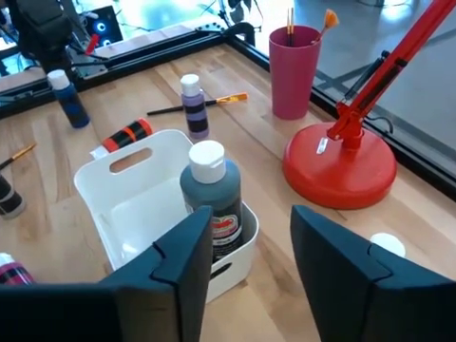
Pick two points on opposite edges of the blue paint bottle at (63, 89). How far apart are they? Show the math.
Physical size ≈ 10.0 cm
Edge pixels: (54, 70), (82, 126)
Size in the image = sqrt((82 - 54)^2 + (126 - 70)^2) = 63 px
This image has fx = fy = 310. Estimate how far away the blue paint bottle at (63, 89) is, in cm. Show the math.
Depth = focal length * physical size / size in the image = 310 * 10.0 / 63 = 49.2 cm
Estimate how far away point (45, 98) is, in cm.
60.8
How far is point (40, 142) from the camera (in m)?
0.529
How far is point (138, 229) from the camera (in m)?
0.387
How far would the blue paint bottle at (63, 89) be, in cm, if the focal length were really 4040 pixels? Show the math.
Depth = focal length * physical size / size in the image = 4040 * 10.0 / 63 = 641.3 cm
